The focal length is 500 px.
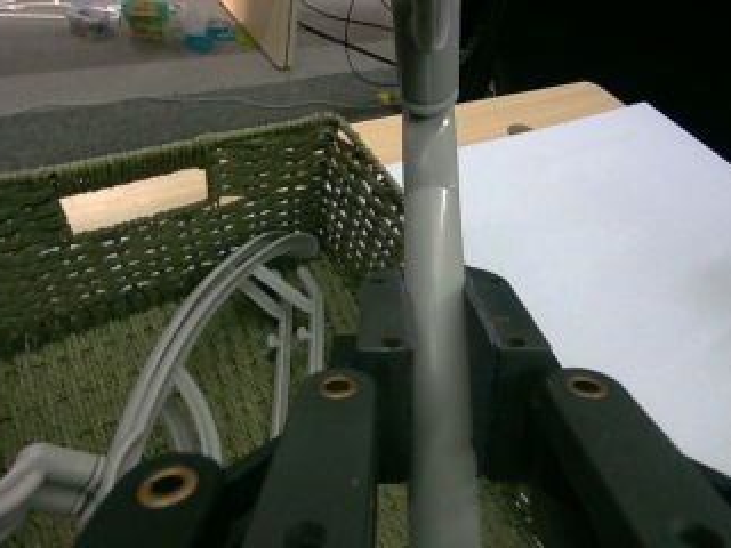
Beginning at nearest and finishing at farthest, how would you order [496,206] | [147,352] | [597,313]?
[147,352] < [597,313] < [496,206]

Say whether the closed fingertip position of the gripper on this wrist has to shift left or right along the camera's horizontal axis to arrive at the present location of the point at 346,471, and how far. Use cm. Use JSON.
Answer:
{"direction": "left", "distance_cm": 1.8}

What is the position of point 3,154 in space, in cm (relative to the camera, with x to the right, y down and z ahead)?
(-91.8, -30.5, 129.9)

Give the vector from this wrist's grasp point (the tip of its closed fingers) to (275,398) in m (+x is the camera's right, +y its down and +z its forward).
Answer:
(-0.071, 0.070, 0.201)

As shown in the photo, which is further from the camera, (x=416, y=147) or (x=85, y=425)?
(x=85, y=425)

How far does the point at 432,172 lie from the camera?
12.2 centimetres

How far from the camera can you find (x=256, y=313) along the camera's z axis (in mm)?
356

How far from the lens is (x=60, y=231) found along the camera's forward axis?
0.28 m

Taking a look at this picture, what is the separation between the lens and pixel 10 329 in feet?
1.02

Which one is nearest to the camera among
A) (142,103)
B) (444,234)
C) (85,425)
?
(444,234)

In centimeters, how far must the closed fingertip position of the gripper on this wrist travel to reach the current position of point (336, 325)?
25.4

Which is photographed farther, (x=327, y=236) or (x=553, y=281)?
(x=553, y=281)

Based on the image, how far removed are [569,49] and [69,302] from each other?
4.639ft

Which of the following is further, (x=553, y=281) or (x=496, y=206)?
(x=496, y=206)

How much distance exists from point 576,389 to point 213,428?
262mm

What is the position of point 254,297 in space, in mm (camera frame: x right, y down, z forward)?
(-73, 16, 335)

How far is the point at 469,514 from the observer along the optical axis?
0.271 feet

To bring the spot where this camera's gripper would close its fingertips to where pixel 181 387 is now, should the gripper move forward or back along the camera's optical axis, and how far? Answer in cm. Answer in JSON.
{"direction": "forward", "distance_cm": 18.5}

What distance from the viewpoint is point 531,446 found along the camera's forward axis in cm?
7.6

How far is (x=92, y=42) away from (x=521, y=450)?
2012 millimetres

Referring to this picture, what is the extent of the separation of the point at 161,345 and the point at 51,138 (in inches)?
54.55

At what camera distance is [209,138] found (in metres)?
0.29

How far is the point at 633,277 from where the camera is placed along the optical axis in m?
0.47

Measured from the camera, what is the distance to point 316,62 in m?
1.88

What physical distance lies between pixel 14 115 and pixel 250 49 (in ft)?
2.63

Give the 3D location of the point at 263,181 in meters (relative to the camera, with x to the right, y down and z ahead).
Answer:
(-0.068, -0.063, 0.341)

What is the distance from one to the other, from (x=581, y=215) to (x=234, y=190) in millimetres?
367
